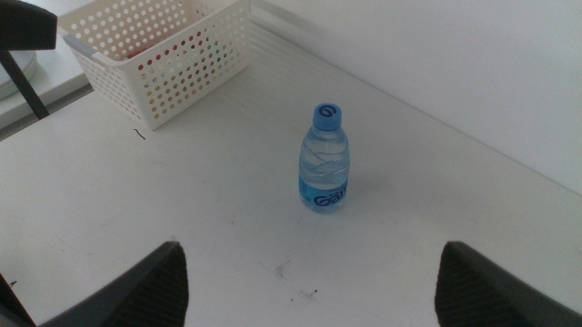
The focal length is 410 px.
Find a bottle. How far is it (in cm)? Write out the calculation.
Location: (324, 155)
Edges: (299, 158), (348, 158)
Apparent size = 348 − 299 = 49 px
Actual size ≈ 5.9 cm
Distance = focal length × actual size / apparent size = 410 × 5.9 / 49 = 49.4 cm
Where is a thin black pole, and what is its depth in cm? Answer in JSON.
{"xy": [13, 71], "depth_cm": 61.6}
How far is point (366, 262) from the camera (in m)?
0.510
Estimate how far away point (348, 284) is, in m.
0.490
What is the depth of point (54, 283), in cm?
49.4
